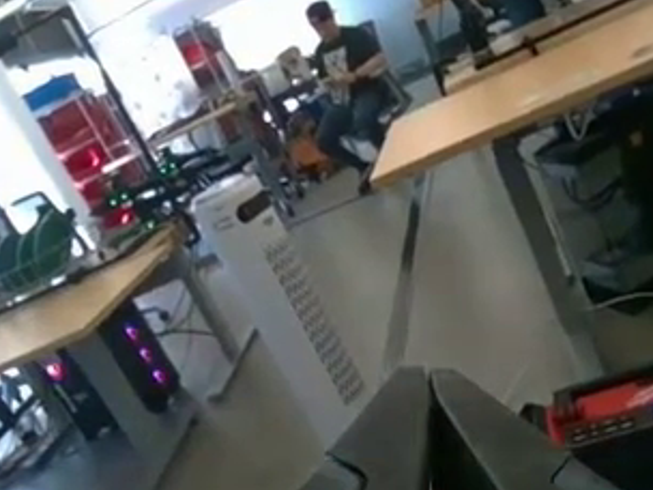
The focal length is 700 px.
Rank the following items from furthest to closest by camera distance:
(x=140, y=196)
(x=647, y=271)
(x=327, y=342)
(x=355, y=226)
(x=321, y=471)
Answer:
(x=355, y=226) > (x=140, y=196) > (x=647, y=271) > (x=327, y=342) > (x=321, y=471)

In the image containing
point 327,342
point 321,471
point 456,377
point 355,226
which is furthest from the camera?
point 355,226

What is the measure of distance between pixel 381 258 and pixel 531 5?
1435 millimetres

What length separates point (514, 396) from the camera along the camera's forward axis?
1.932 meters

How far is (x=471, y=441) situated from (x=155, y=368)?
10.020ft

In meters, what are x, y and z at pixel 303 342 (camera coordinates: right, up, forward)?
(-0.050, -0.226, 1.602)

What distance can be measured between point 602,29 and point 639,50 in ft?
1.632

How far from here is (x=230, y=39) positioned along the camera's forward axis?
471.1cm

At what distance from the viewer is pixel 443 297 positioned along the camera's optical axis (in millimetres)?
2758

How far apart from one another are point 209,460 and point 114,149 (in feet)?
6.461

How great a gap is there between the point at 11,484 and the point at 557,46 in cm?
295.6

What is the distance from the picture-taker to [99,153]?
382.2 cm

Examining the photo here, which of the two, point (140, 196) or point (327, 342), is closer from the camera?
point (327, 342)

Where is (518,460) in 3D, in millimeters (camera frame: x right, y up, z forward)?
(20, -23, 70)

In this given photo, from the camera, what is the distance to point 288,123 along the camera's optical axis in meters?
4.543

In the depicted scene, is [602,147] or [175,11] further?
[175,11]

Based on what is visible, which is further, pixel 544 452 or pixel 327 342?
pixel 327 342

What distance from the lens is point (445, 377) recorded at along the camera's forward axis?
99 millimetres

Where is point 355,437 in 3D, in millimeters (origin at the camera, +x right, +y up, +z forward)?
(3, -22, 77)

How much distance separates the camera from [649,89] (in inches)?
78.04

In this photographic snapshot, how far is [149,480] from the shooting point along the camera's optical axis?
2.601 metres

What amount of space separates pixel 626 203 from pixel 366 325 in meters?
1.222

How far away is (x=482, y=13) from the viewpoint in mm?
2604
